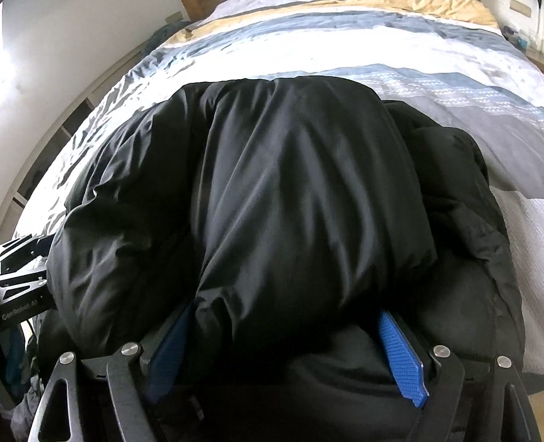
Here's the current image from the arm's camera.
Input: I need the actual distance from the spot at pixel (221, 72) to the spot at pixel (269, 270), not the on-screen one.
A: 58.3 cm
B: 33.7 cm
Output: A: 58.3 cm
Input: Please report the distance between the lens and the spot at pixel (295, 130).
A: 3.8 cm
B: 6.5 cm
C: 19.3 cm
D: 11.2 cm
Output: D: 11.2 cm
Input: How far is the spot at pixel (269, 270) from where the picture was taken?
A: 16.2 cm
B: 9.2 cm
Output: B: 9.2 cm
